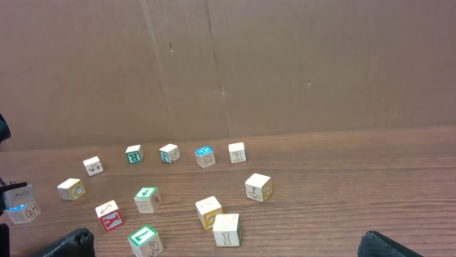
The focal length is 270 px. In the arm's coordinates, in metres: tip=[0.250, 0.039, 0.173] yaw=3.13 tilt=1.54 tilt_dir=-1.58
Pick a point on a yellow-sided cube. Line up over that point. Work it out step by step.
Yellow-sided cube: at (208, 207)
Going straight down, the gripper lands: below the picture
Offset right in the picture ≈ -0.060 m
Offset up in the picture ≈ 0.225 m
Picture right, in the arm's axes = (cos(yaw), sin(yaw)) = (cos(3.13), sin(3.13)) = (-1.000, 0.012)
Picture up, in the arm's axes = (-sin(yaw), cos(yaw)) = (-0.012, -1.000)
Move = offset right × picture right + offset up × picture up = -0.060 × (-1.000, 0.012) + 0.225 × (-0.012, -1.000) = (0.057, -0.226) m
Goal = tip + move = (0.250, 0.039) + (0.057, -0.226) = (0.307, -0.187) m
Distance to move = √(0.057² + (-0.226)²) = 0.233 m
Lined up already (within 0.02 m)? 0.233 ≥ 0.02, so no
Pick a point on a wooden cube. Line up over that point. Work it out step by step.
Wooden cube: at (107, 211)
Going straight down, the gripper lands: below the picture
Offset right in the picture ≈ -0.218 m
Offset up in the picture ≈ 0.242 m
Picture right, in the arm's axes = (cos(yaw), sin(yaw)) = (cos(3.13), sin(3.13)) = (-1.000, 0.012)
Picture up, in the arm's axes = (-sin(yaw), cos(yaw)) = (-0.012, -1.000)
Move = offset right × picture right + offset up × picture up = -0.218 × (-1.000, 0.012) + 0.242 × (-0.012, -1.000) = (0.215, -0.245) m
Goal = tip + move = (0.250, 0.039) + (0.215, -0.245) = (0.465, -0.206) m
Distance to move = √(0.215² + (-0.245)²) = 0.326 m
Lined up already (within 0.02 m)? 0.326 ≥ 0.02, so no
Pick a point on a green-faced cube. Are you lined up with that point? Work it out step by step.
Green-faced cube: at (145, 240)
Going straight down, the gripper lands: below the picture
Offset right in the picture ≈ -0.135 m
Offset up in the picture ≈ 0.173 m
Picture right, in the arm's axes = (cos(yaw), sin(yaw)) = (cos(3.13), sin(3.13)) = (-1.000, 0.012)
Picture up, in the arm's axes = (-sin(yaw), cos(yaw)) = (-0.012, -1.000)
Move = offset right × picture right + offset up × picture up = -0.135 × (-1.000, 0.012) + 0.173 × (-0.012, -1.000) = (0.133, -0.175) m
Goal = tip + move = (0.250, 0.039) + (0.133, -0.175) = (0.383, -0.136) m
Distance to move = √(0.133² + (-0.175)²) = 0.220 m
Lined up (within 0.02 m)? 0.220 ≥ 0.02, so no
